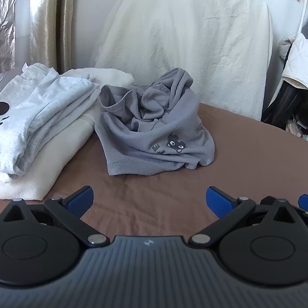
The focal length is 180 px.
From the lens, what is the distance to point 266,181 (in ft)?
1.139

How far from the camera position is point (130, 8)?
0.560 meters

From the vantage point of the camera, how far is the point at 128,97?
1.247 ft

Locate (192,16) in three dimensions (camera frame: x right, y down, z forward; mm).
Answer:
(163, -559, 542)

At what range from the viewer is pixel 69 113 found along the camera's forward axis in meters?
0.296

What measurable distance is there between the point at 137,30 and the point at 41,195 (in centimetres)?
70.8

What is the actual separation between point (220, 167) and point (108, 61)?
657mm

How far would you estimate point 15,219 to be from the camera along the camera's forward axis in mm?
70

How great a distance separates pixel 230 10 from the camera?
53.9cm

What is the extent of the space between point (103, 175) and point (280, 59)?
4.100ft

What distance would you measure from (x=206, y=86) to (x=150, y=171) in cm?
58.2

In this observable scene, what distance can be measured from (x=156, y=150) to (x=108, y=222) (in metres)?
0.165

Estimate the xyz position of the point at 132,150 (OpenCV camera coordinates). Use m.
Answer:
(-0.041, -0.007, 0.337)

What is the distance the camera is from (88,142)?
338mm

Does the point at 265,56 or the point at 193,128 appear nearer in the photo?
the point at 193,128

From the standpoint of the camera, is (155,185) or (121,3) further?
(121,3)

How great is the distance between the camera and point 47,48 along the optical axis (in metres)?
0.669

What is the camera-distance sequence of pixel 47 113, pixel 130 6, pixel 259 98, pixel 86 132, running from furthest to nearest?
pixel 259 98 → pixel 130 6 → pixel 86 132 → pixel 47 113

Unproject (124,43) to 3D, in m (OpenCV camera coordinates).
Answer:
(-0.126, -0.479, 0.649)

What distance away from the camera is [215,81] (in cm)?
72.0

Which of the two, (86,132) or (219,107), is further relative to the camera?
(219,107)

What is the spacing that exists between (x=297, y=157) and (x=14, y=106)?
0.785m

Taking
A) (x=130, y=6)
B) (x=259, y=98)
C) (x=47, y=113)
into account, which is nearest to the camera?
(x=47, y=113)
